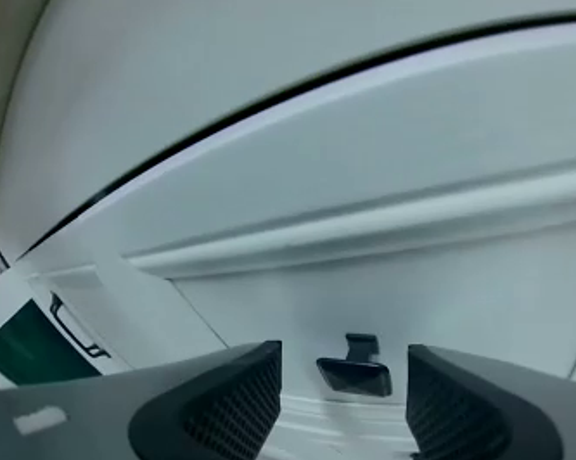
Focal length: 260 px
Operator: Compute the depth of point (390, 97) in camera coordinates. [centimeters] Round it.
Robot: 6cm.
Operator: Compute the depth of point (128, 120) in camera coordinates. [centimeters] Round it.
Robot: 10cm.
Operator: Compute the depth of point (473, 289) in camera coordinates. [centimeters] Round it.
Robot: 8cm.
